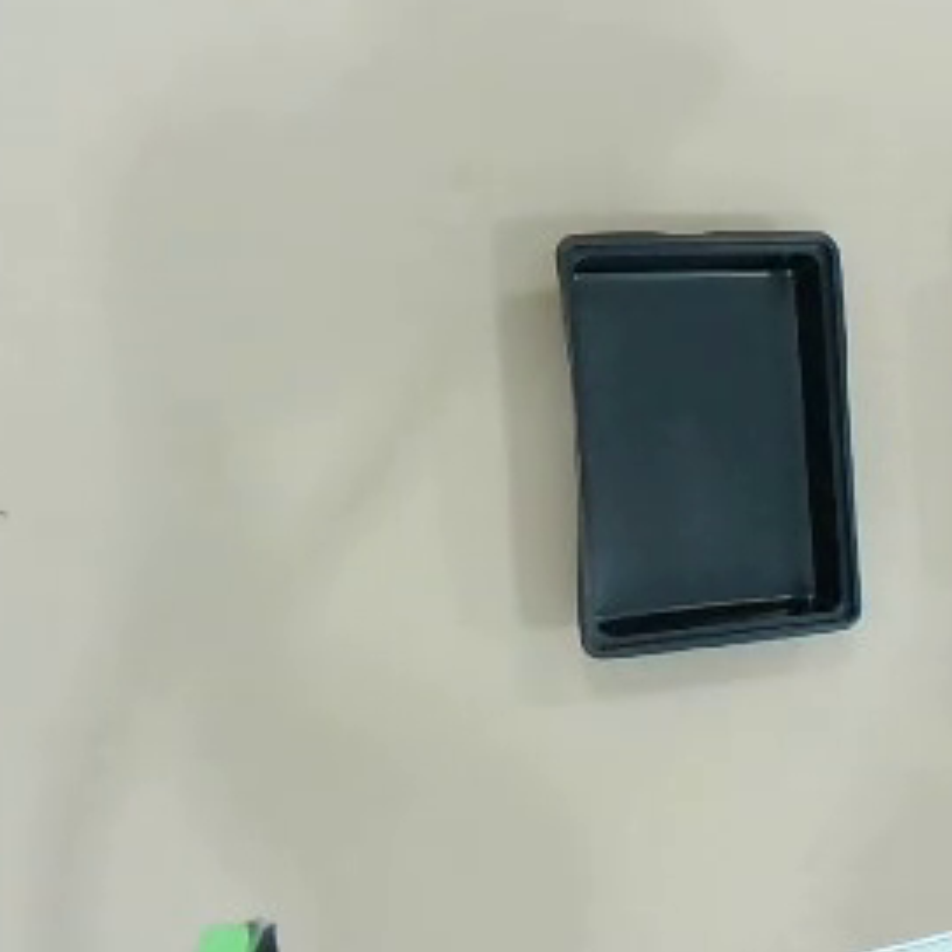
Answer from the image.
The black tray @ (701, 337): how long? (Unit: centimeters)
18.8
Camera distance of the black tray @ (701, 337)? (Unit: centimeters)
59.9
Tell me the width of the black tray @ (701, 337) in the real world. (Unit: centimeters)
12.8
